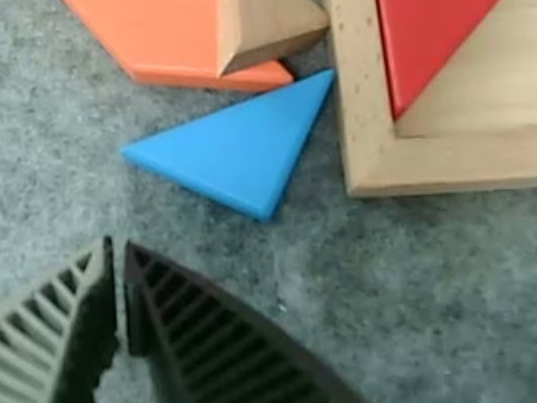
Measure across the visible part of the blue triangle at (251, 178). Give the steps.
True size ≈ 2.5 cm
Edges: (224, 106), (267, 218)
Size in pixels = √((267 - 224)² + (218 - 106)²) = 120 px
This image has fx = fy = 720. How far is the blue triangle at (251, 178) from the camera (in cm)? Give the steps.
Distance from the camera = focal length × true size / size in pixels = 720 × 2.5 / 120 = 15.0 cm
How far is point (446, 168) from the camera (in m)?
0.142
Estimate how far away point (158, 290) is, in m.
0.114
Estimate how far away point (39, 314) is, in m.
0.109
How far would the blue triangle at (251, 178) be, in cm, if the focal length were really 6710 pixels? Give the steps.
Distance from the camera = focal length × true size / size in pixels = 6710 × 2.5 / 120 = 139.8 cm
